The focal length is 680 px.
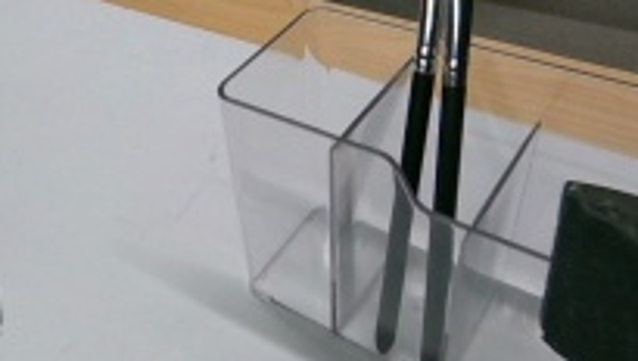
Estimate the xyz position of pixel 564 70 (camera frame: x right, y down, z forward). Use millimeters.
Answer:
(72, -33, 214)

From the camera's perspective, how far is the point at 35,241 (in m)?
0.302

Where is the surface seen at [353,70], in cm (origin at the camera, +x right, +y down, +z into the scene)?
(1.1, -4.0, 24.9)

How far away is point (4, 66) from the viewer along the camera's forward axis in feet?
1.353

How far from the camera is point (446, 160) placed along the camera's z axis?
0.208m

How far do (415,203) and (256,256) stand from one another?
8.9 centimetres

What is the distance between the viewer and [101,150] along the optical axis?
34.8 cm

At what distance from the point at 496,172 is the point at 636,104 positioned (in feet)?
0.164

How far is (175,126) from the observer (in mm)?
362

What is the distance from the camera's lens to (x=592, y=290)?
9.5 centimetres

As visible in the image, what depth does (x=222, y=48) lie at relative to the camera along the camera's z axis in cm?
41.5

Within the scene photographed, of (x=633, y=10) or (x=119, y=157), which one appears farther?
(x=633, y=10)

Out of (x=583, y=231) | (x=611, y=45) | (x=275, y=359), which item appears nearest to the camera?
(x=583, y=231)

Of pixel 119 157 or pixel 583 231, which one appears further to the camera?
pixel 119 157

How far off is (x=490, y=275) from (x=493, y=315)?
0.017 meters

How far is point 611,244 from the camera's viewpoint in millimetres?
92

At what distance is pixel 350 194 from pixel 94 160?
187 mm

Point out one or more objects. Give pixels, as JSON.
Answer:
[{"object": "clear plastic compartment organiser", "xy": [468, 269]}]
